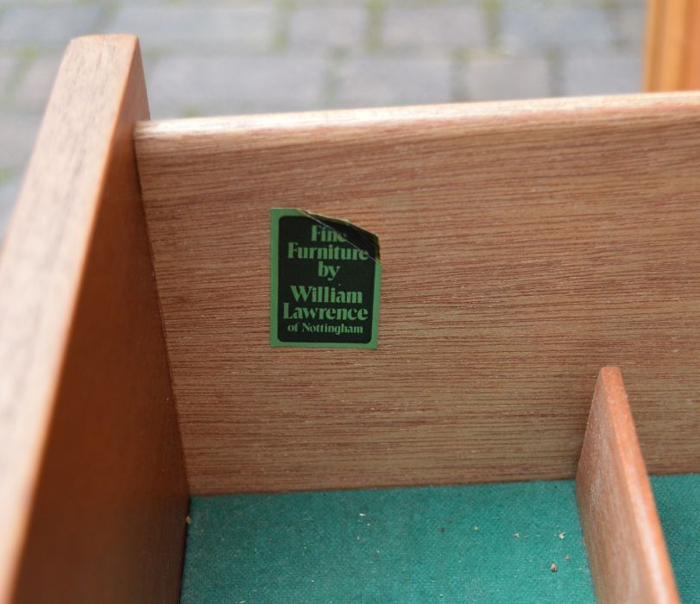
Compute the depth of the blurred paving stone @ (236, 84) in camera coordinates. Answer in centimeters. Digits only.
151.5
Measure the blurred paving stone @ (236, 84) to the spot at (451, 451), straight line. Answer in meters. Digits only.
0.912
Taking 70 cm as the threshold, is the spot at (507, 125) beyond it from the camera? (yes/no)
No
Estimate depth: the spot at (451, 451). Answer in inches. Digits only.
26.6
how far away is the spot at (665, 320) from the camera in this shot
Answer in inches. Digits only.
24.6
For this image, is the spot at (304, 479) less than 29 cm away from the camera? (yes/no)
No
